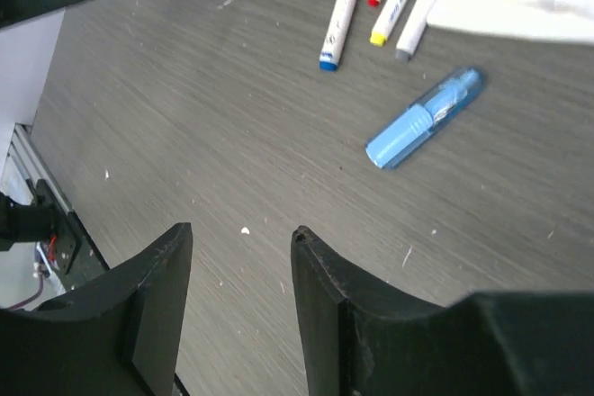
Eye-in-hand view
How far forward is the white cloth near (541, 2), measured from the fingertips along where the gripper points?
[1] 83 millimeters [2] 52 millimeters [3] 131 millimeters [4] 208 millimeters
3
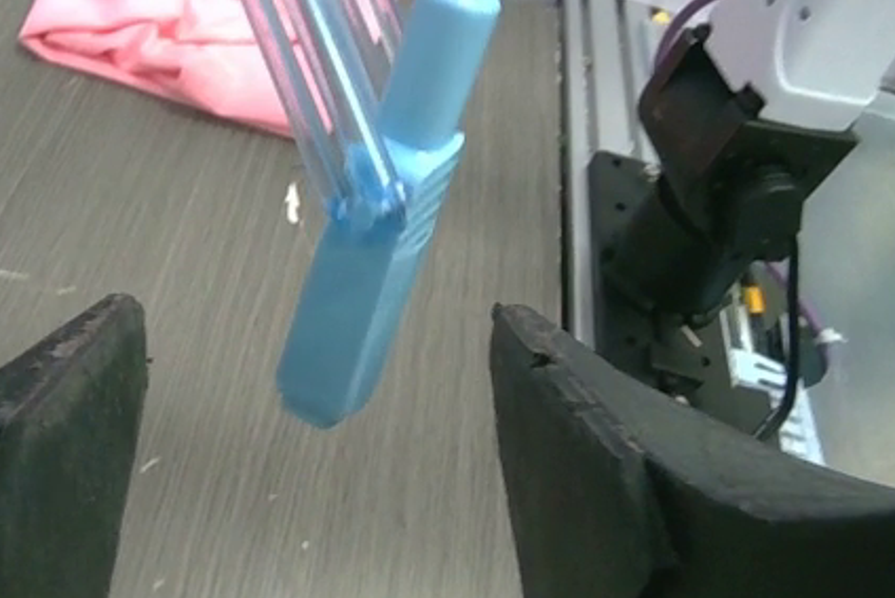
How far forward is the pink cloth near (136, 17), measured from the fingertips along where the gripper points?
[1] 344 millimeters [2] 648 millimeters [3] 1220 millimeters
1
